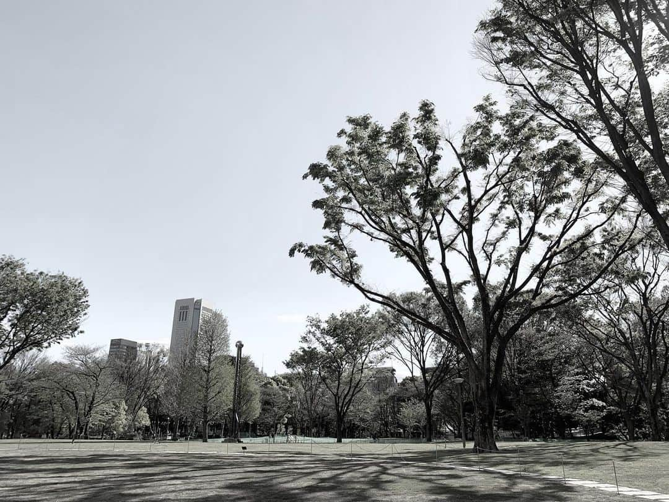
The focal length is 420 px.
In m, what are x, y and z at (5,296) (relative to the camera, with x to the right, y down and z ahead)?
(-22.79, 3.16, 29.25)

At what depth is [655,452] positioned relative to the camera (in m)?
18.2

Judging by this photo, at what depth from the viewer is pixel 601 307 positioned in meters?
31.3

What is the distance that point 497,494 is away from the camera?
29.6 ft

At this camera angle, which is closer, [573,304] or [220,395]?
[573,304]

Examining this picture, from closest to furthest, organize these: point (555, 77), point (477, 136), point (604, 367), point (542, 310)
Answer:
point (555, 77) < point (477, 136) < point (542, 310) < point (604, 367)

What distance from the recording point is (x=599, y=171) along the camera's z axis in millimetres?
20125

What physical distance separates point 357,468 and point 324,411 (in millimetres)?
68096

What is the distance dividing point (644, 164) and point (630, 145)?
160 centimetres

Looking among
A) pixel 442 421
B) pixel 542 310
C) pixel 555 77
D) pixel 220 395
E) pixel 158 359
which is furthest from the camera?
pixel 442 421

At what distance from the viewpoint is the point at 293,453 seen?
80.5 ft

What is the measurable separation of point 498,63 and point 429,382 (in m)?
33.4

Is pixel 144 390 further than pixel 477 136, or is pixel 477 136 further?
pixel 144 390

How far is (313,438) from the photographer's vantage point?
56.0 m

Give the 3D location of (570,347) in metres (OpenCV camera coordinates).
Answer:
(22.78, 9.37, 40.75)

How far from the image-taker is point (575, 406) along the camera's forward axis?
40.3m

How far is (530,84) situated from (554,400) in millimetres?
36285

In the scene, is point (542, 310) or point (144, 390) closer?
point (542, 310)

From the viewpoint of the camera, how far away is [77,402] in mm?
47625

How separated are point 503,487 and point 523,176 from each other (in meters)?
15.5

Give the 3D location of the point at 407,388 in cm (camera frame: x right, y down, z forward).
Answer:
(1107, 2070, 6362)

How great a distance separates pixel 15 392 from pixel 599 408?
5922cm

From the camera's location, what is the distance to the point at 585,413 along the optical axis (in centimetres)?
3975
